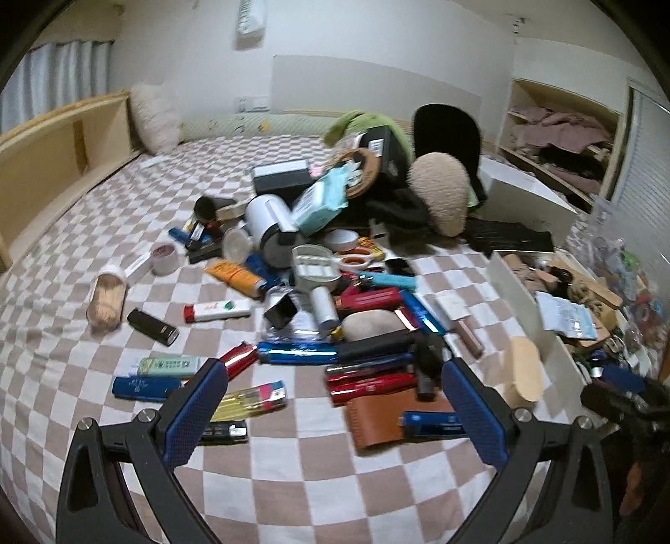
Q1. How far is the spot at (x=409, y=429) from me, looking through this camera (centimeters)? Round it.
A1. ~18 cm

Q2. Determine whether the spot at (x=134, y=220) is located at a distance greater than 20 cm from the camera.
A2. yes

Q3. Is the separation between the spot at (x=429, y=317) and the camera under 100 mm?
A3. no

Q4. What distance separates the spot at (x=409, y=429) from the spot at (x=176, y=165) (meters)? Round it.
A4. ~0.88 m

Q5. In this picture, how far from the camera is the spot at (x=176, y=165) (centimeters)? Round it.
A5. ~64 cm

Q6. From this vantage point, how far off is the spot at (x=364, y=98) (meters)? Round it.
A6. ~1.01 m

